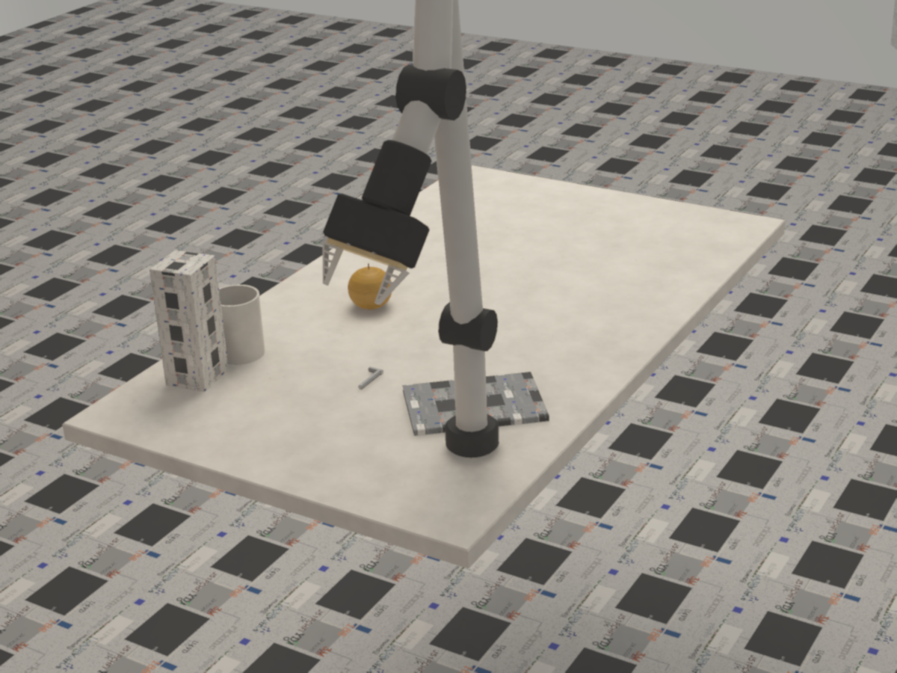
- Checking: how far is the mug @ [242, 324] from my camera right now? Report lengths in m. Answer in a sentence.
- As far as I can tell, the mug @ [242, 324] is 2.31 meters from the camera.
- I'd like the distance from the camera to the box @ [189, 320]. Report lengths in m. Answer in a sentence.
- The z-distance from the camera to the box @ [189, 320] is 2.21 meters.
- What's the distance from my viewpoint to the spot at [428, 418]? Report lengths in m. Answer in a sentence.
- The picture puts the spot at [428, 418] at a depth of 2.15 meters.
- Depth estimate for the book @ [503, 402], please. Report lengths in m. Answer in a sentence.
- The z-distance from the camera to the book @ [503, 402] is 2.18 meters.
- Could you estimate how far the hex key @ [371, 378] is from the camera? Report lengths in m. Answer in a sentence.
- The hex key @ [371, 378] lies at roughly 2.27 meters from the camera.
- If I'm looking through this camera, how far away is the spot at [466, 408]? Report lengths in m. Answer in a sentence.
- The picture puts the spot at [466, 408] at a depth of 2.05 meters.
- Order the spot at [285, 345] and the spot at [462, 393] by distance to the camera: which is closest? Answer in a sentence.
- Looking at the spot at [285, 345] and the spot at [462, 393], the camera sits closer to the spot at [462, 393].
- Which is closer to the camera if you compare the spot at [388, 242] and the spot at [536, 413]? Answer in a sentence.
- Between the spot at [388, 242] and the spot at [536, 413], the lens is nearest to the spot at [388, 242].
